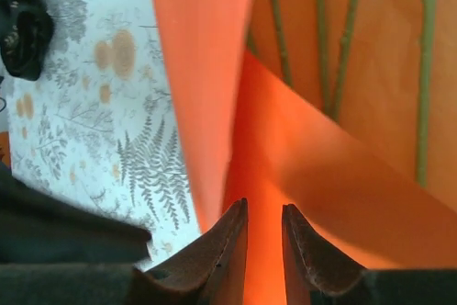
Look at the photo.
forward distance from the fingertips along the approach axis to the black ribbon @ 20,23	317 mm
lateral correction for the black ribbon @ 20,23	left
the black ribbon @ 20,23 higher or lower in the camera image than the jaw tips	higher
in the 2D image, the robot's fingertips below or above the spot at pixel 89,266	above
